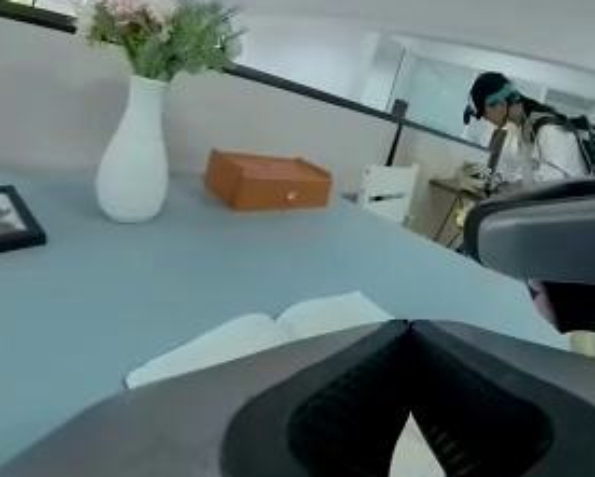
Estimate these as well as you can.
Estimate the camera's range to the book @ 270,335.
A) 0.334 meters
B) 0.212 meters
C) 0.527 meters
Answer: A
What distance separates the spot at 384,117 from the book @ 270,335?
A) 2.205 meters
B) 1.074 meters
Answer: B
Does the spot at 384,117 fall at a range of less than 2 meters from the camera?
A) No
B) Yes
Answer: B
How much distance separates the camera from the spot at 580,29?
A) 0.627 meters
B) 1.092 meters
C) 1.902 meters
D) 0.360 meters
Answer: C
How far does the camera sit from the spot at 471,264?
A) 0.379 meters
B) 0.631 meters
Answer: B
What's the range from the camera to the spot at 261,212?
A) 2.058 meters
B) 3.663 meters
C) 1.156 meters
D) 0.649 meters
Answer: D
